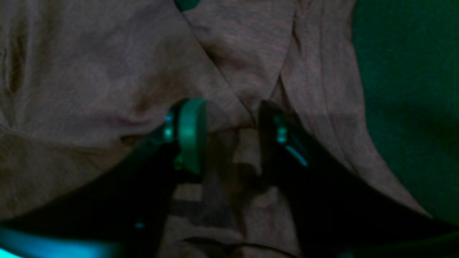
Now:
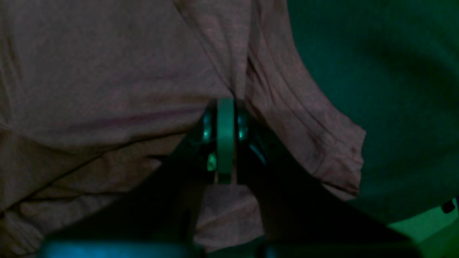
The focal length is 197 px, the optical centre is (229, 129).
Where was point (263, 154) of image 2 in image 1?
on the gripper
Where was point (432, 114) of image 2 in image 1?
out of view
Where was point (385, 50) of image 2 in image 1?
out of view
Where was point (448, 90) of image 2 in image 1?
out of view
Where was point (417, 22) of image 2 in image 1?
out of view
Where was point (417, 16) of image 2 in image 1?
out of view
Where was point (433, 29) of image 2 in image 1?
out of view
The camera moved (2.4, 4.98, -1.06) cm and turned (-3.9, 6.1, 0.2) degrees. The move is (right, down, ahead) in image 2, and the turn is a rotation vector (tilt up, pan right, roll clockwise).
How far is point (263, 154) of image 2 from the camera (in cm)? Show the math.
Match in image 1: it moves with the camera, so can't triangulate
Depth by eye ≈ 7.4 cm
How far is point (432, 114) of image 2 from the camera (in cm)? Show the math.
Match in image 1: out of view, so can't triangulate
Depth by eye ≈ 13.6 cm
